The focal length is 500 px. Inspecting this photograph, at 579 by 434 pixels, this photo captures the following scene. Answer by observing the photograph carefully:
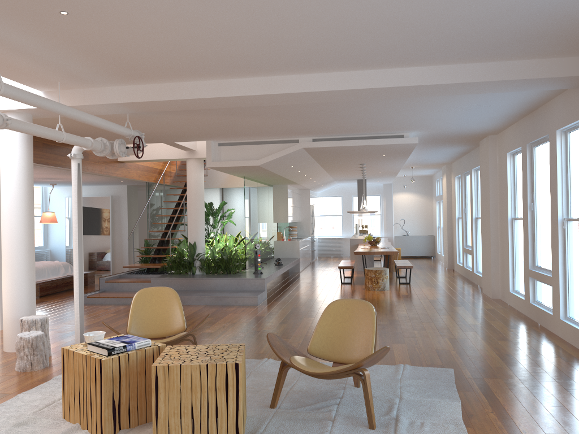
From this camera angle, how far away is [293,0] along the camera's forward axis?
3.22 metres

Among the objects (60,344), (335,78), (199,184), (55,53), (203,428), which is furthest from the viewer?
(199,184)

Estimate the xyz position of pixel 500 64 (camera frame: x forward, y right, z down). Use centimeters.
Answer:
(459, 193, -139)

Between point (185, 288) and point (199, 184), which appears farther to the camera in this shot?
point (199, 184)

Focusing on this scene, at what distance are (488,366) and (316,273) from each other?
7944mm

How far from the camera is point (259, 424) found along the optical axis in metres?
3.41

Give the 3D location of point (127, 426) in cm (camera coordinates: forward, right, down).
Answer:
(334, -108, 140)

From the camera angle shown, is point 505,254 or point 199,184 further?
point 199,184

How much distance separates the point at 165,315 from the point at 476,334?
356 centimetres

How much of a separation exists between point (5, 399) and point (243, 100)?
3416mm

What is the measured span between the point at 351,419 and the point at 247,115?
13.2 feet

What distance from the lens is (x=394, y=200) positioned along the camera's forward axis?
17010 mm

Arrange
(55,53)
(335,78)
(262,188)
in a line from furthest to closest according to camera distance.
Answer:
(262,188) > (335,78) > (55,53)

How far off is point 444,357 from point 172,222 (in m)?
7.70

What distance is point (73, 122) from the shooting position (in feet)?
21.4

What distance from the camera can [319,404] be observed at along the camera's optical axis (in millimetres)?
3708

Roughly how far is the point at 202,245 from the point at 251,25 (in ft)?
21.1

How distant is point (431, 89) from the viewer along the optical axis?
15.9ft

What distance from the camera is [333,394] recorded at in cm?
393

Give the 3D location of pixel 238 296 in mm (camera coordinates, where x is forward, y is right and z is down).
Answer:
(8123, -820, 1296)

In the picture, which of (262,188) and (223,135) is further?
(262,188)

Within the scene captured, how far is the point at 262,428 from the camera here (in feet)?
10.9

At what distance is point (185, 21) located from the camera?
3.52m
